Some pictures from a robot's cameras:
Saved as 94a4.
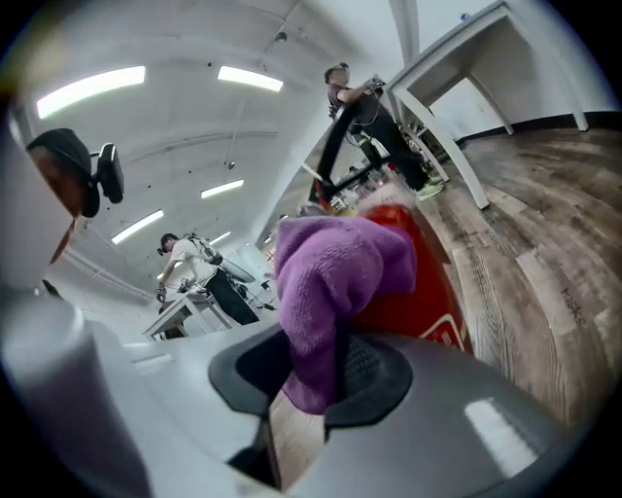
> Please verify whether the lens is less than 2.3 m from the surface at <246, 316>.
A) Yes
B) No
A
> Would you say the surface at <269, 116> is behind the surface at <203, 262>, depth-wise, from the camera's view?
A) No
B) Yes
B
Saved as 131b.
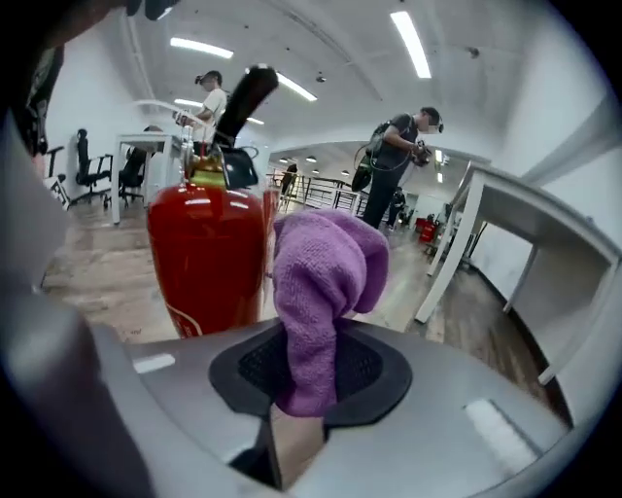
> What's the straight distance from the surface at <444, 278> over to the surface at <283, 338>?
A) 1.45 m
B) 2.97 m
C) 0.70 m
C
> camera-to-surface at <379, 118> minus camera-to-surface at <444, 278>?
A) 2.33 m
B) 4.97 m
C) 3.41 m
A
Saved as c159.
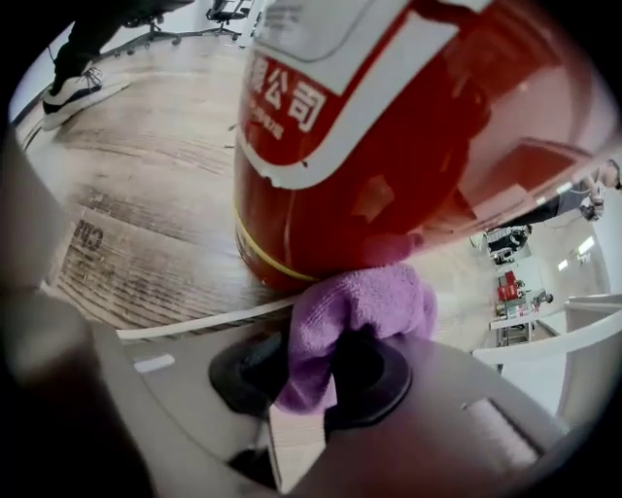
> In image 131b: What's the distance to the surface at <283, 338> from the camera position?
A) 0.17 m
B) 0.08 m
B
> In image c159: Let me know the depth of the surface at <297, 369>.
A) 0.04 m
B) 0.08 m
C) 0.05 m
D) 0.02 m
B
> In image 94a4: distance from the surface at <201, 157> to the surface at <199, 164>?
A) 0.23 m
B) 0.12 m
A
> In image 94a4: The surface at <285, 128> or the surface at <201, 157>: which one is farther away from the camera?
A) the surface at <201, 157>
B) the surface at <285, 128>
B
